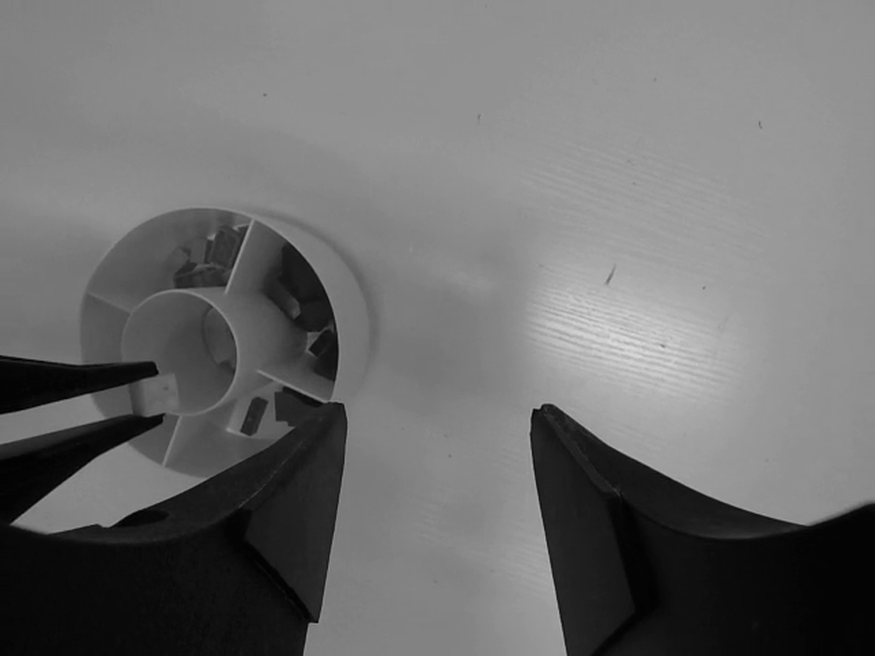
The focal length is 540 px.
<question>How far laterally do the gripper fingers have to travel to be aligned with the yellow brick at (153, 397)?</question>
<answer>left by 0.122 m</answer>
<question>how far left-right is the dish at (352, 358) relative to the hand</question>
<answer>left by 0.050 m</answer>
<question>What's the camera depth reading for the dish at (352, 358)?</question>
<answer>0.304 m</answer>
